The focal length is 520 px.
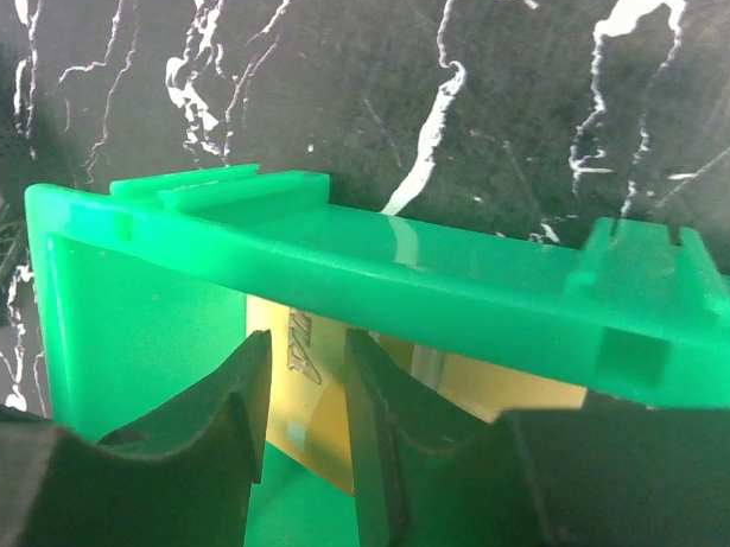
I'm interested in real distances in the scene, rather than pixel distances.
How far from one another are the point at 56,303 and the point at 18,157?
156 mm

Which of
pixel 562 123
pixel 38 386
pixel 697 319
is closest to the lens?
pixel 697 319

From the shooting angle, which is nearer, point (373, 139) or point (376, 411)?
point (376, 411)

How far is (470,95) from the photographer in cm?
14.0

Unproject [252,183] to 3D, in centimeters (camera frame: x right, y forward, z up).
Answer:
(-2.9, 12.7, 2.3)

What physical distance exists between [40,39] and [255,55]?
0.121 meters

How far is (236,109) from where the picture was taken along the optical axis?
175 mm

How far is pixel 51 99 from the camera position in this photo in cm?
21.9

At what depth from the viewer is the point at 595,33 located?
0.408 feet

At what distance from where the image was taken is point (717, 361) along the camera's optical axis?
0.224ft

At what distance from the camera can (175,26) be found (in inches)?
7.00

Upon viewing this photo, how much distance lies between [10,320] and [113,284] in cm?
21.6

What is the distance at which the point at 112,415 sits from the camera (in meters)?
0.143

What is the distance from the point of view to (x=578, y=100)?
12.9 centimetres

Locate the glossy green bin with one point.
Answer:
(404, 258)

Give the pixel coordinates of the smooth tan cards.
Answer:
(457, 388)

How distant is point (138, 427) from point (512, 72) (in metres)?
0.119

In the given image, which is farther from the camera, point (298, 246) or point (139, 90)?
point (139, 90)

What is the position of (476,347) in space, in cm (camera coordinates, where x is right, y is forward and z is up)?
(1.7, 8.2, -1.1)
